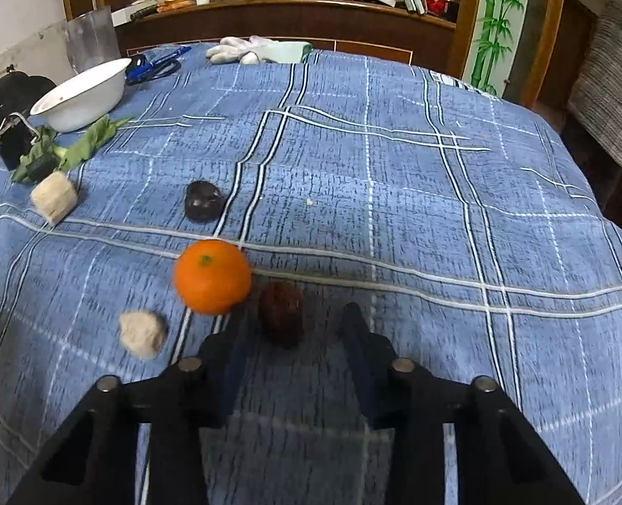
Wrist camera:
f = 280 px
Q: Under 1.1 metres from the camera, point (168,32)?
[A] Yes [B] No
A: A
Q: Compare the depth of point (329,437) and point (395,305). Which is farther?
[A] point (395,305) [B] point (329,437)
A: A
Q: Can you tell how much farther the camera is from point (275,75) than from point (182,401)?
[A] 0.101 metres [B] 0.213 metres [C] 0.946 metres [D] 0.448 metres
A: B
